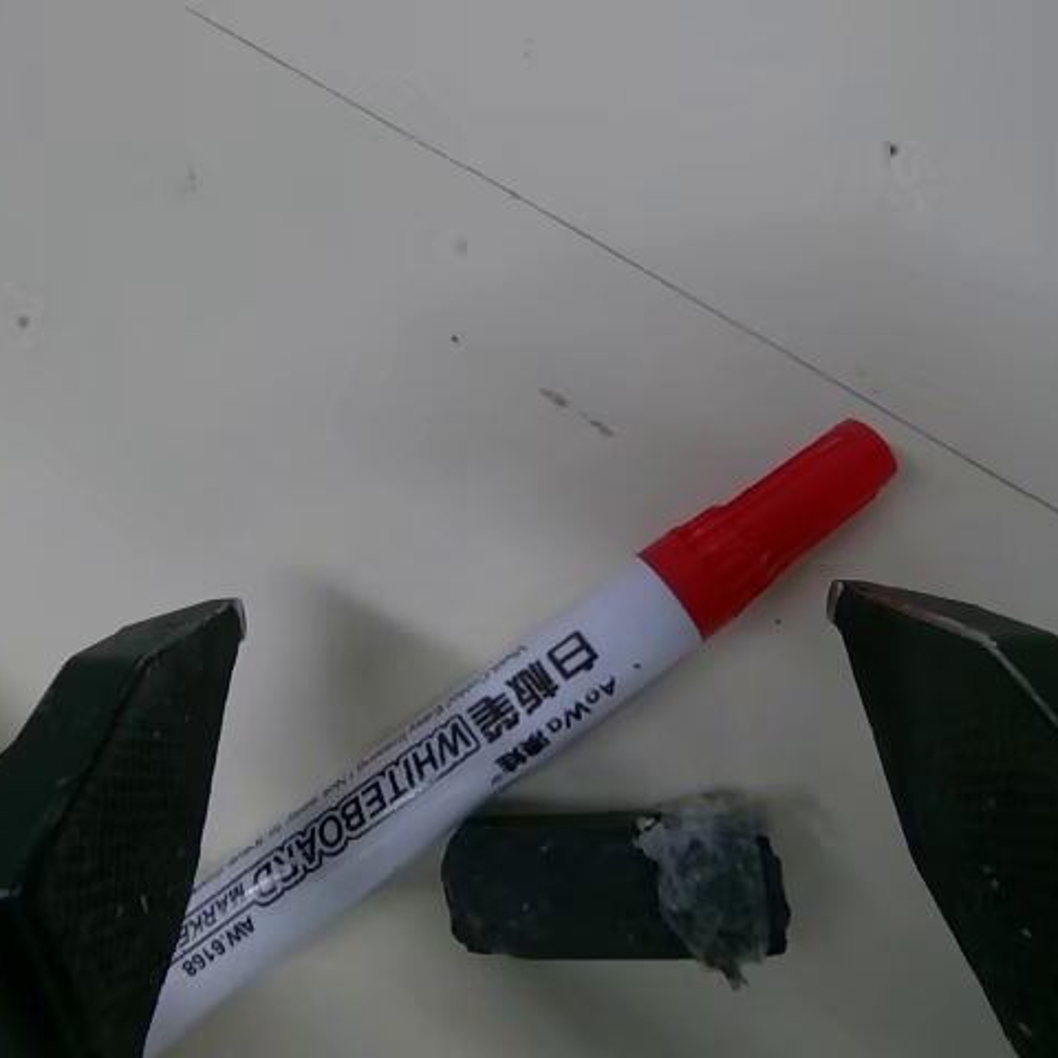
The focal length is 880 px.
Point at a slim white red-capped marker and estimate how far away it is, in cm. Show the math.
Pixel: (695, 578)
Endpoints: (466, 681), (530, 767)
Apparent size = √((530 - 466)² + (767 - 681)²) = 107 px
Physical size ≈ 1.3 cm
Depth = focal length · physical size / apparent size = 880 · 1.3 / 107 = 10.7 cm
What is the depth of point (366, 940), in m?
0.113
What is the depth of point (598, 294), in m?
0.132
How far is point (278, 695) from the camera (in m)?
0.121
